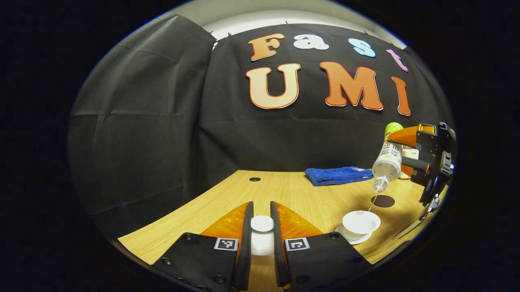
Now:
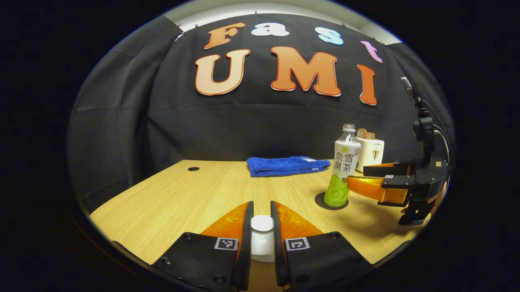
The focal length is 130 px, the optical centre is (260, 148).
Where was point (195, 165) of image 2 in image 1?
[255, 176]
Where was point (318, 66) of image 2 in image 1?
[362, 81]
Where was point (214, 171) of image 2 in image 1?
[277, 181]
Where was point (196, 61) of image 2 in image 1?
[247, 73]
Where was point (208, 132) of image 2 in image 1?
[267, 144]
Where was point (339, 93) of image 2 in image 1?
[381, 107]
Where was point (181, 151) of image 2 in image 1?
[235, 162]
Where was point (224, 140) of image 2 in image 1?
[283, 152]
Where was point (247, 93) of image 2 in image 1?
[303, 108]
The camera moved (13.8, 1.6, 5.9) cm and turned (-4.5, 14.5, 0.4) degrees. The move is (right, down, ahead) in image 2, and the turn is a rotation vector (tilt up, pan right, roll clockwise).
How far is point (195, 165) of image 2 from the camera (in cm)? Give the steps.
Same point in image 1: (255, 176)
Lens distortion: too large to triangulate
Depth ≈ 62.4 cm
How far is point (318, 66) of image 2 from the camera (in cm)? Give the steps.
Same point in image 1: (362, 81)
Lens distortion: too large to triangulate
Depth ≈ 50.7 cm
